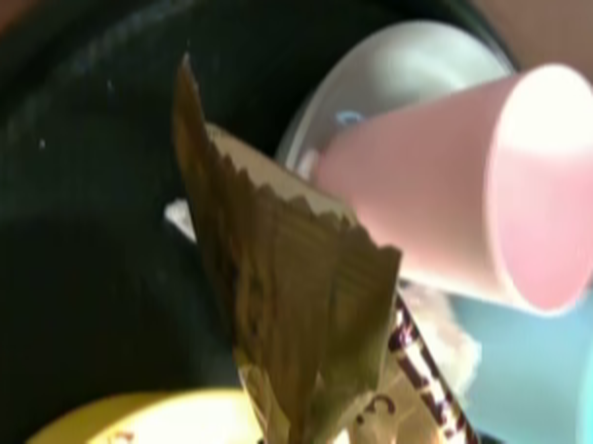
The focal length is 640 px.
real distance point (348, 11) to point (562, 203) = 11.1 centimetres.
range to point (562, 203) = 21.6 centimetres.
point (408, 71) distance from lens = 25.9 centimetres.
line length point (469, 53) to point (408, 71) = 3.1 centimetres.
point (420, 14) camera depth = 27.1 centimetres.
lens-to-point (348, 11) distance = 25.3 centimetres.
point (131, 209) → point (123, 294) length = 2.7 centimetres.
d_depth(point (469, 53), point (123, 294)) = 7.3 centimetres.
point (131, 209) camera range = 19.9 centimetres.
